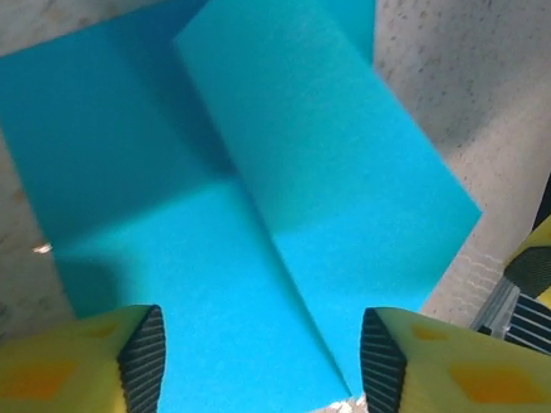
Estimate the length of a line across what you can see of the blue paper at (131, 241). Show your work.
Physical size ≈ 3.8 cm
Endpoints: (58, 267), (250, 201)
Size in pixels = √((250 − 58)² + (267 − 201)²) = 203 px
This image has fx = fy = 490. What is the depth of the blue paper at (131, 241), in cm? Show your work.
Depth = focal length × physical size / size in pixels = 490 × 3.8 / 203 = 9.2 cm
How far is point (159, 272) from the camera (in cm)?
9.7
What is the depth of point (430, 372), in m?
0.07
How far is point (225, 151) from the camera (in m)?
0.10
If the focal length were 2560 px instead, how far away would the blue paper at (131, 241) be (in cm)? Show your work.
Depth = focal length × physical size / size in pixels = 2560 × 3.8 / 203 = 47.9 cm
